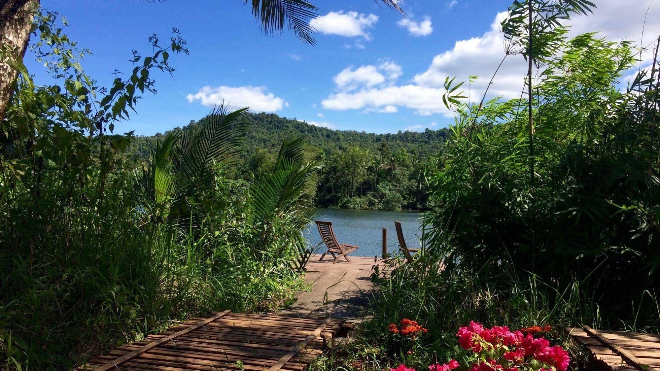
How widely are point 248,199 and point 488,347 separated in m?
3.19

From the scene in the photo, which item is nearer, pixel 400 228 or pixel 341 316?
pixel 341 316

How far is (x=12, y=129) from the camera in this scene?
3420 millimetres

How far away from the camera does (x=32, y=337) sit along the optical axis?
9.37 ft

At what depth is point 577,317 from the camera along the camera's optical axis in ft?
11.0

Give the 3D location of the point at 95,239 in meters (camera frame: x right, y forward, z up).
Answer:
(-1.71, 3.46, -0.39)

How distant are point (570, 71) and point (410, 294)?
2.80 metres

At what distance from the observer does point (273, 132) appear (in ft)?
159

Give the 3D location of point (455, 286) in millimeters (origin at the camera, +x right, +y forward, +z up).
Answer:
(924, 3512, -750)

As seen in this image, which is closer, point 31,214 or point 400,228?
point 31,214

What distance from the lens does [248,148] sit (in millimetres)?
5828

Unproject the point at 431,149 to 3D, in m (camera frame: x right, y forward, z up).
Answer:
(1.17, 5.46, 0.42)

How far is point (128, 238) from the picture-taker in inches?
139

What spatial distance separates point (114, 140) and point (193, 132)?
227 centimetres

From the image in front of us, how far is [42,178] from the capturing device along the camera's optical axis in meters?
3.56

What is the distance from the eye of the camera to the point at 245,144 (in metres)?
5.79

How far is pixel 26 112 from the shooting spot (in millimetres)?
3150

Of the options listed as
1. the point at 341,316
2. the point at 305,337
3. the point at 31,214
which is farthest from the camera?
the point at 341,316

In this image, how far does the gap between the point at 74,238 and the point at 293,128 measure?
5199 cm

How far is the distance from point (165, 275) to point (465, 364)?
2468 mm

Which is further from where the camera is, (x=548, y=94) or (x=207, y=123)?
(x=207, y=123)

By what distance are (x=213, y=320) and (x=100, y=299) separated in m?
0.78

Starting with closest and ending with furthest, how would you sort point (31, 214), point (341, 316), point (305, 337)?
1. point (305, 337)
2. point (31, 214)
3. point (341, 316)
